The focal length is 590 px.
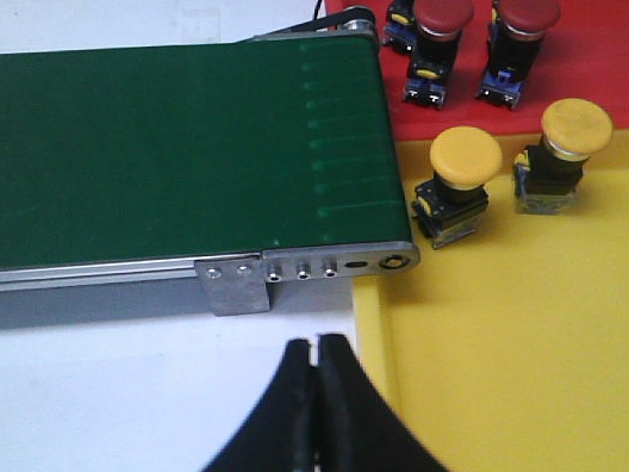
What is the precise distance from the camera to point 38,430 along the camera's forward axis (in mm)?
320

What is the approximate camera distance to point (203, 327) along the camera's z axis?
349 mm

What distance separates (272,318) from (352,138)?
11.6 centimetres

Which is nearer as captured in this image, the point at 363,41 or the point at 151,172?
the point at 151,172

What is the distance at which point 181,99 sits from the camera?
1.116 ft

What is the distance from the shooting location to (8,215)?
0.991 ft

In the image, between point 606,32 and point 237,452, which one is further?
point 606,32

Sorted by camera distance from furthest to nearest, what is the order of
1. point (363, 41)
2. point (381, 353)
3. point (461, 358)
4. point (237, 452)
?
1. point (363, 41)
2. point (461, 358)
3. point (381, 353)
4. point (237, 452)

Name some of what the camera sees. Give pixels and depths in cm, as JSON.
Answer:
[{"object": "yellow tray", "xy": [533, 356], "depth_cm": 33.4}, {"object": "red tray", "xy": [628, 57], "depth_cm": 44.9}]

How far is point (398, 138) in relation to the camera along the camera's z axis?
1.231 ft

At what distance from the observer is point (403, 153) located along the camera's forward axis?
37.9 centimetres

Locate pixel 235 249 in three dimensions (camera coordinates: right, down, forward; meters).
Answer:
(-0.039, 0.007, 0.292)

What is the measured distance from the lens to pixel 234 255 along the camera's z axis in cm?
29.2

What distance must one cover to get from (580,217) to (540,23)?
12.5 cm

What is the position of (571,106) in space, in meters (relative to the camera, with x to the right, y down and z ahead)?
(0.143, -0.072, 0.327)

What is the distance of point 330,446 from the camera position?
84 mm

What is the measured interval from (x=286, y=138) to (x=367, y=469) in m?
0.27
